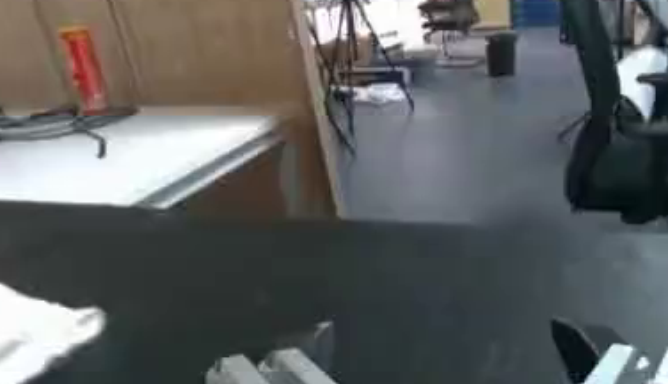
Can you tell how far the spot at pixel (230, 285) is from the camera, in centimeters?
approx. 59 centimeters

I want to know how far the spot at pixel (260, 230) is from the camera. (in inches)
approx. 28 inches

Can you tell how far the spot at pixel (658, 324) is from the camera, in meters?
approx. 0.41 meters

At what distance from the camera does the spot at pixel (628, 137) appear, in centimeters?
approx. 147 centimeters

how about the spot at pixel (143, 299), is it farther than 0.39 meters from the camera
yes

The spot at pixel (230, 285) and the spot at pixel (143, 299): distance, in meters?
approx. 0.08 meters

